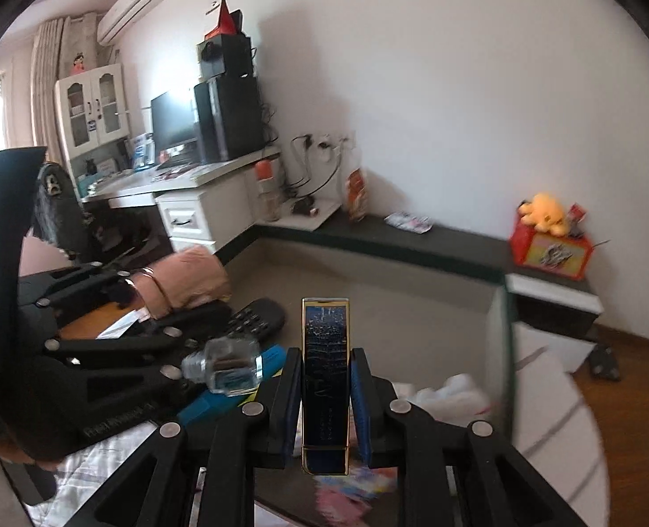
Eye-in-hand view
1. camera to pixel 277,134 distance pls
around 1209 mm
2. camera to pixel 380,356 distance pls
around 209 mm
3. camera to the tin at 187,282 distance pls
around 132 mm
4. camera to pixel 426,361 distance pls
around 199 mm
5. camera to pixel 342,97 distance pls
around 1004 mm
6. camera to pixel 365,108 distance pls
around 996 mm
